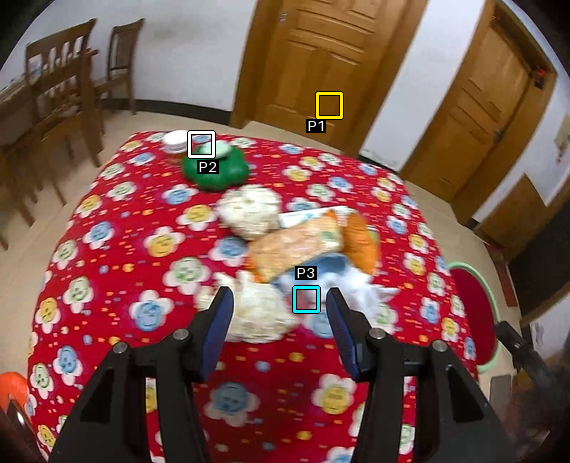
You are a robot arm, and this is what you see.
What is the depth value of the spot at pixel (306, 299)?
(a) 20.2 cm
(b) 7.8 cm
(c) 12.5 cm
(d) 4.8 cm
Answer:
(a) 20.2 cm
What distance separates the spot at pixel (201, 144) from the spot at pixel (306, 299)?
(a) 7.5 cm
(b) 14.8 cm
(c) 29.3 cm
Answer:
(c) 29.3 cm
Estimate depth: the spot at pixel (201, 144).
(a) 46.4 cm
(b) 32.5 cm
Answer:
(b) 32.5 cm
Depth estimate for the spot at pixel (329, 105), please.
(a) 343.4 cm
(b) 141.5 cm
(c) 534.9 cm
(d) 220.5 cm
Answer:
(b) 141.5 cm
